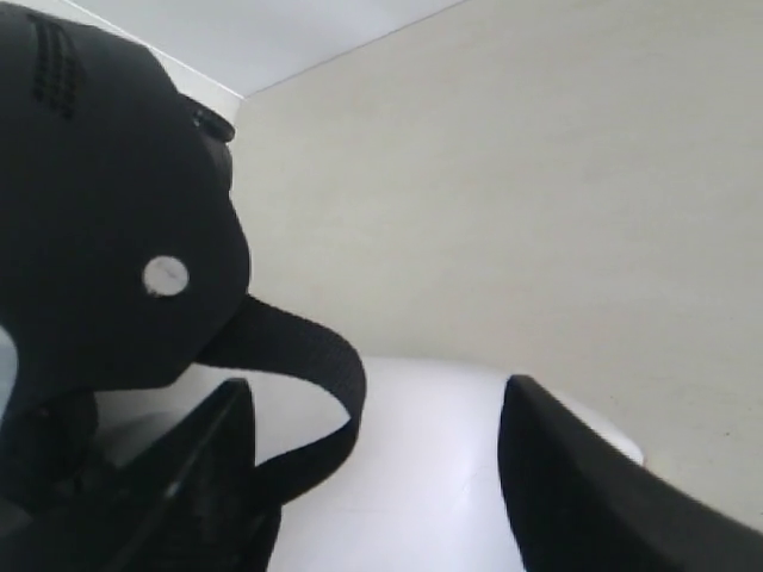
From the hand camera, give the black woven chin strap located at (266,339)'s vertical offset from the gripper centerline. I need it in mm. Just the number. Use signs: + is up. -> 11
With respect to the gripper, is the black woven chin strap located at (266,339) located on the left or on the right? -> left
How far must you still advance to be level with the black woven chin strap located at (266,339), in mm? Just the number. -> 14
